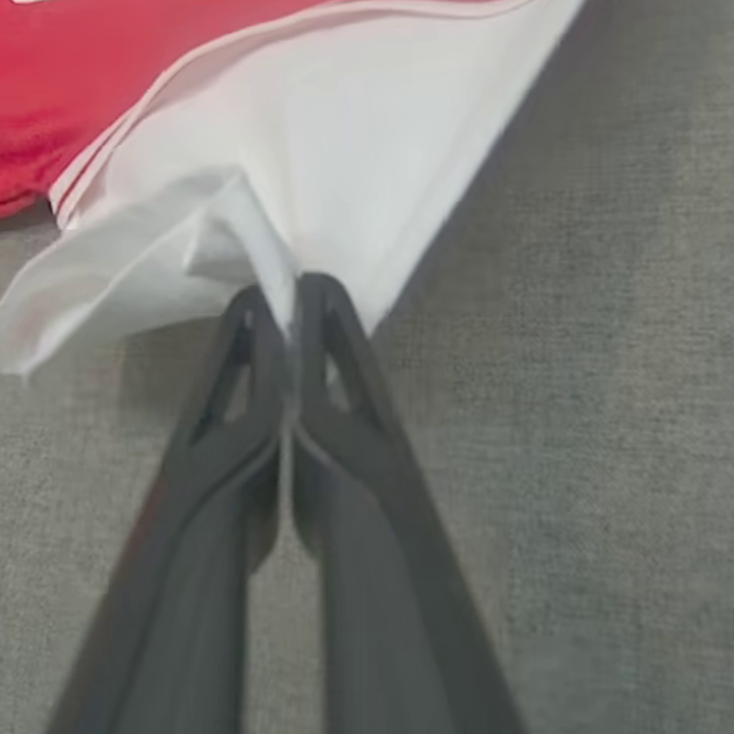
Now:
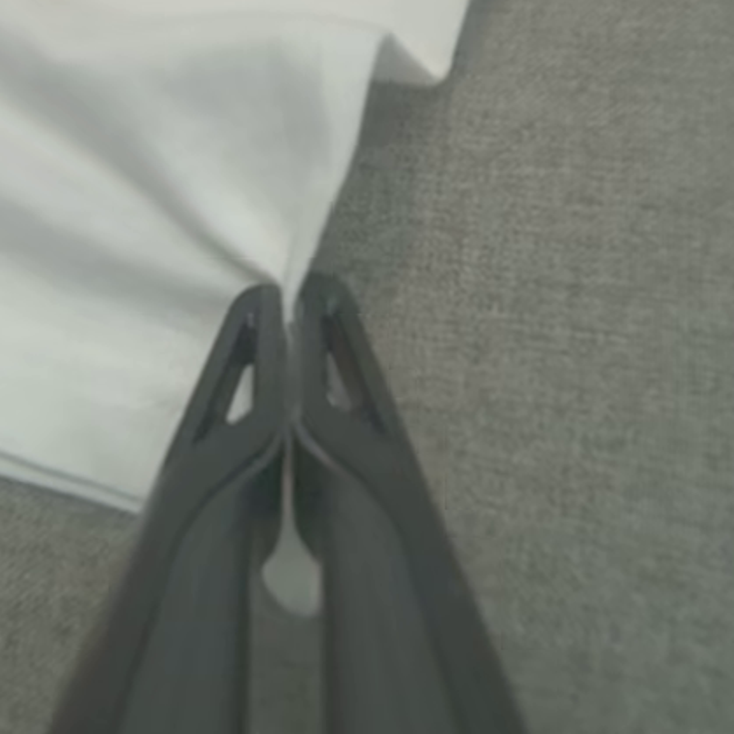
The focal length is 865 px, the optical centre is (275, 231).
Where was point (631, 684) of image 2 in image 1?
out of view
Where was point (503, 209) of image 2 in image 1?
[690, 688]
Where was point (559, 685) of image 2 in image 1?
out of view
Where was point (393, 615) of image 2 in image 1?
on the gripper
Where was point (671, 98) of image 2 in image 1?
out of view
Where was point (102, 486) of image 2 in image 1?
out of view
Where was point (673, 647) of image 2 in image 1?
out of view
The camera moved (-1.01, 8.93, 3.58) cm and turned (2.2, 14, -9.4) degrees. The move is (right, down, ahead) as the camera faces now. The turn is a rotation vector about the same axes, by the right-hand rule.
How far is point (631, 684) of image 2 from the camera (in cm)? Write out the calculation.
Same point in image 1: out of view, so can't triangulate
Depth ≈ 8.7 cm
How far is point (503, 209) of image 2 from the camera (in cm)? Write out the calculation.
Same point in image 1: (690, 688)
Lens distortion: small
Corrected for the turn = (690, 688) rotated by (-2.2, -14, 9.4) degrees = (384, 739)
Disparity in y = 739 - 209 = 530 px
Pixels from centre = 739 - 231 = 508 px
Depth = (focal length × move down - pixels from centre × move ahead) / disparity = (865 × 8.93 - 508 × 3.58) / 530 = (7724.45 - 1818.64) / 530 = 5905.81 / 530 = 11.1 cm
